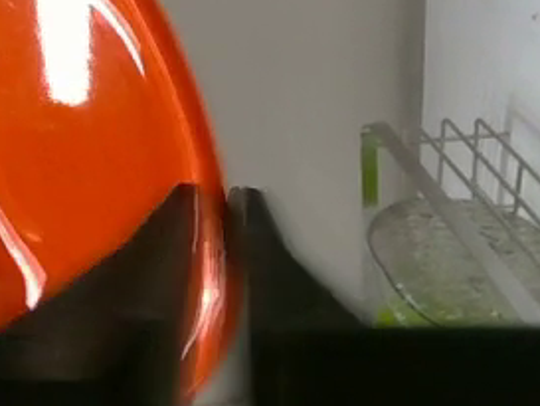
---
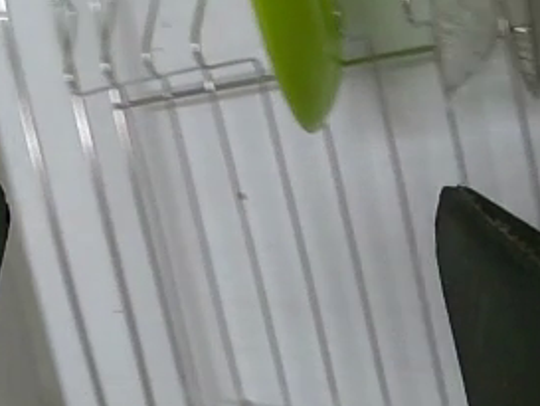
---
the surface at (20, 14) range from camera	446 millimeters
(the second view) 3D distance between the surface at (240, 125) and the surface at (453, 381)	168 millimeters
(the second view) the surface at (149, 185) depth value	466 millimeters
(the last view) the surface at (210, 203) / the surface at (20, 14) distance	158 millimeters
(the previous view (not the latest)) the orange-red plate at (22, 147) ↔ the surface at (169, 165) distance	68 millimeters
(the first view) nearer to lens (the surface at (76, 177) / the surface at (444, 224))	the surface at (76, 177)
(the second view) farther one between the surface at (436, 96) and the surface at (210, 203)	the surface at (210, 203)
